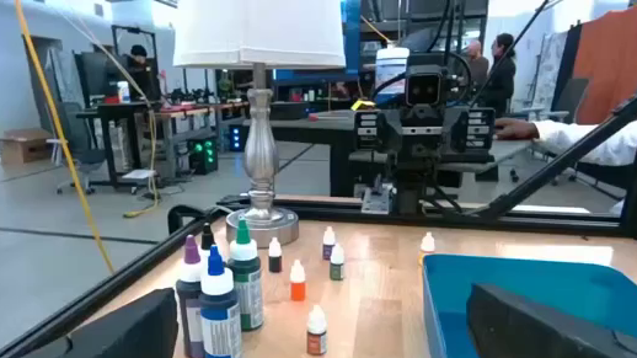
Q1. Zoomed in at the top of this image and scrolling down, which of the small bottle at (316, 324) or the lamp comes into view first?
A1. the lamp

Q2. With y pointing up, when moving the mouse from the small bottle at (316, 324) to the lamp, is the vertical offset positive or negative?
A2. positive

